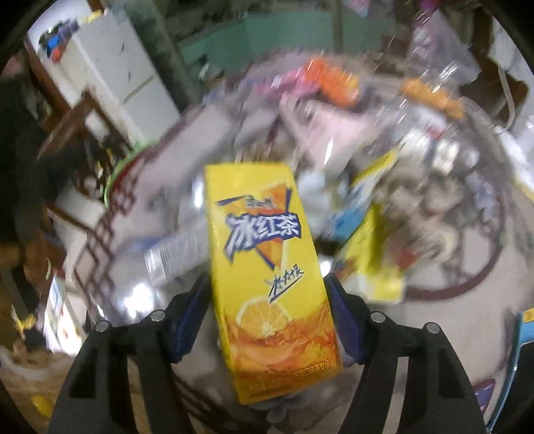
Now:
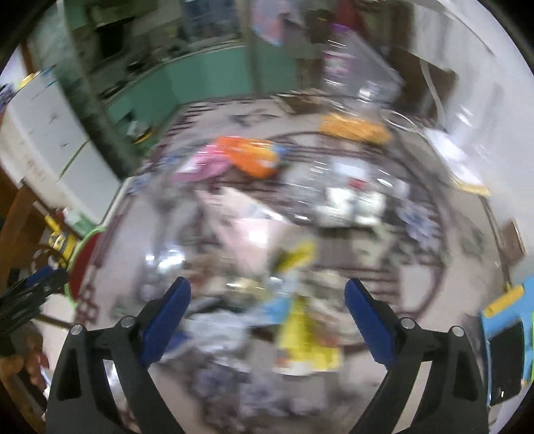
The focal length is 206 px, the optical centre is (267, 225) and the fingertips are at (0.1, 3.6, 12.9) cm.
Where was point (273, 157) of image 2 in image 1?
[357, 88]
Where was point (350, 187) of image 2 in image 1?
[428, 133]
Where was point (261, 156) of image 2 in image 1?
[347, 82]
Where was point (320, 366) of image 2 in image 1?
[383, 290]
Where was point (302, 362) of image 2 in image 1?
[364, 276]
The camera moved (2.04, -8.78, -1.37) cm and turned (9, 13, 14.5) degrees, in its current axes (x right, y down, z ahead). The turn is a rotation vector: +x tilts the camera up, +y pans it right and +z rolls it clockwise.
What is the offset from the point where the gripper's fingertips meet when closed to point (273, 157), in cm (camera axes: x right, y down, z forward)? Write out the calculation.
Same point in image 1: (357, 88)
Lens distortion: too large to triangulate
Depth ≈ 32.6 cm
Right of the camera ≈ 0.9 cm
Down from the camera ≈ -11.2 cm
From the fingertips = (right, down, depth) - fingertips = (0.9, -11.2, 32.6) - (0.1, 3.6, 12.9) = (0.8, -14.8, 19.7) cm
Would the fingertips close on that exact spot? no
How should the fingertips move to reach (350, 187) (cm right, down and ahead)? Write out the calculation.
Same point in image 1: (428, 133)
Lens distortion: too large to triangulate
Depth ≈ 28.9 cm
Right of the camera ≈ 12.6 cm
Down from the camera ≈ -5.7 cm
From the fingertips = (right, down, depth) - fingertips = (12.6, -5.7, 28.9) - (0.1, 3.6, 12.9) = (12.5, -9.3, 16.0) cm
Would the fingertips close on that exact spot? no
